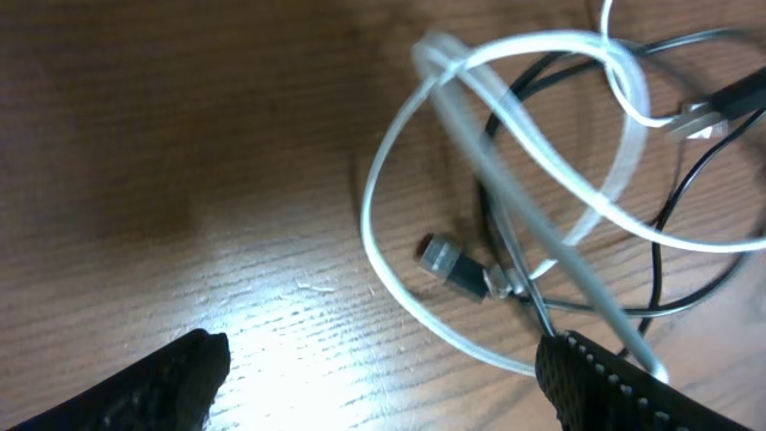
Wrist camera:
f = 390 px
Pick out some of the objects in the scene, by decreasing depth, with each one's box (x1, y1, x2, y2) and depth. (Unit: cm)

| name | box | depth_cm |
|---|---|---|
| black cable connector | [669, 67, 766, 141] | 20.9 |
| white cable | [413, 32, 646, 280] | 19.1 |
| white cable | [600, 0, 674, 128] | 19.1 |
| black cable connector | [419, 235, 488, 302] | 16.3 |
| white cable | [360, 31, 766, 376] | 16.2 |

